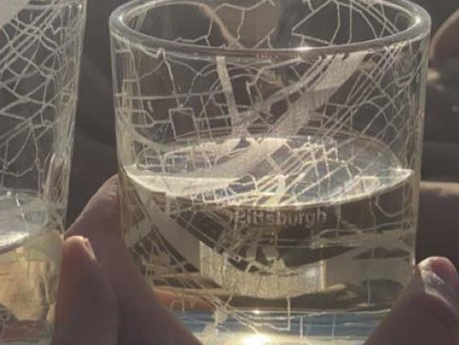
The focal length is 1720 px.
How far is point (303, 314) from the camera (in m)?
0.440
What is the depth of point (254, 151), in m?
0.440
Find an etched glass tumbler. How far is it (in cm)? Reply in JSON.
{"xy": [273, 162], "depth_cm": 44.0}
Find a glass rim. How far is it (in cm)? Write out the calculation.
Pixel: (268, 53)
Edge pixels: (109, 22), (430, 22)
Size in pixels = 430 - 109 = 321 px
Physical size ≈ 8.3 cm
Distance from the camera = focal length · physical size / size in pixels = 1720 · 8.3 / 321 = 44.5 cm
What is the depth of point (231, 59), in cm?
42.5
